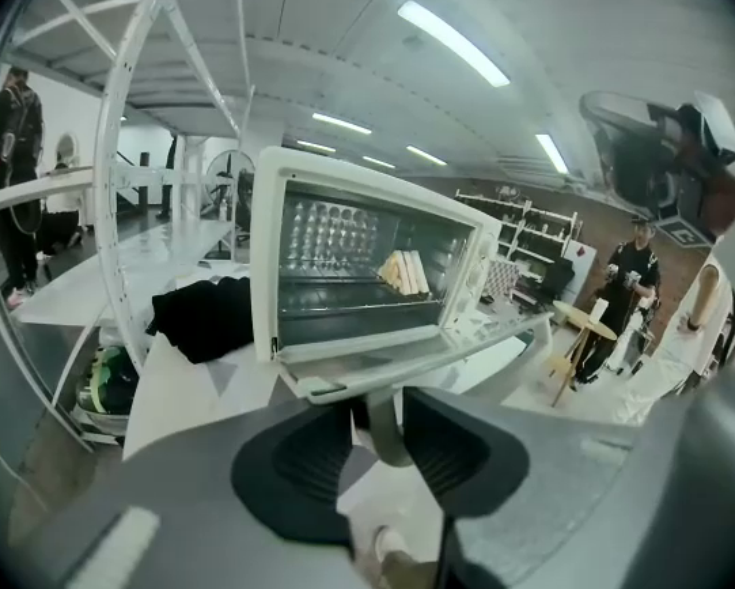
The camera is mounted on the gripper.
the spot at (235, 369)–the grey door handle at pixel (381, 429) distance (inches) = 9.6
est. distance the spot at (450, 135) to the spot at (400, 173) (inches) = 75.0
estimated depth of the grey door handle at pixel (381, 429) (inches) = 3.8
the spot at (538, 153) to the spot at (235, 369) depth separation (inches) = 91.0
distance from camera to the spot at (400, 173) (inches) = 197.8
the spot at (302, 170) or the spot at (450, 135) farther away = spot at (450, 135)
